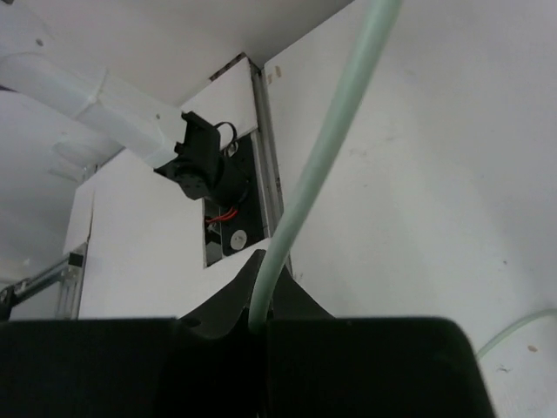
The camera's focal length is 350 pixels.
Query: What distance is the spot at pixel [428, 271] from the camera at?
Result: 33.2 cm
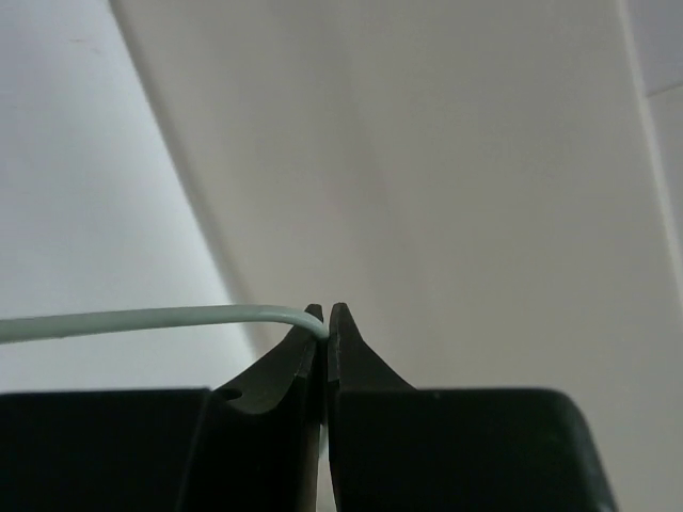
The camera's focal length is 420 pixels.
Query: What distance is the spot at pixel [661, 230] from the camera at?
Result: 39.4 cm
